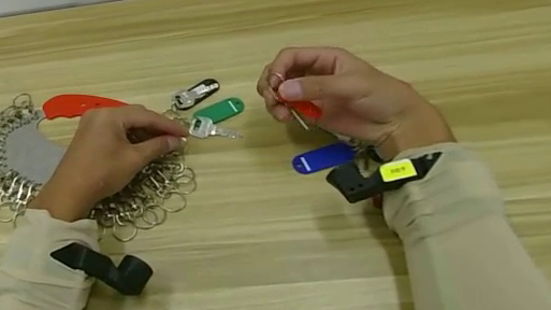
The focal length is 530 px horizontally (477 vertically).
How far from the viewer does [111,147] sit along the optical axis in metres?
0.44

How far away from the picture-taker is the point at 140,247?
18.77 inches

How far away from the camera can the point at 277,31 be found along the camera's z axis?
60.9 cm

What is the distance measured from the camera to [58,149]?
0.52m

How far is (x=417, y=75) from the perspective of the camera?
0.59m

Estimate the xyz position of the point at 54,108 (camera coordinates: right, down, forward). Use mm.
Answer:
(-240, -52, 551)

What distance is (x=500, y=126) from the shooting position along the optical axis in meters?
0.56

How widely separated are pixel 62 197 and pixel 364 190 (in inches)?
9.21

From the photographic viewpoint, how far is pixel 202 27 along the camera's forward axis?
2.007 feet

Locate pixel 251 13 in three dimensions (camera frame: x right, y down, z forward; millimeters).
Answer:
(-24, -184, 623)

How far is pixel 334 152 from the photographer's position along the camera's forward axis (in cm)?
53.8

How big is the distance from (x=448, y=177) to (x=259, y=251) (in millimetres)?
161

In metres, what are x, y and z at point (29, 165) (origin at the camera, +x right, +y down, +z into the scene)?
(-0.248, 0.017, 0.511)

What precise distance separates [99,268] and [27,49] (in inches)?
13.80

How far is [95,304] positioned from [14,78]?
306 mm

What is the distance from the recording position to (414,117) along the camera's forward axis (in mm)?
473
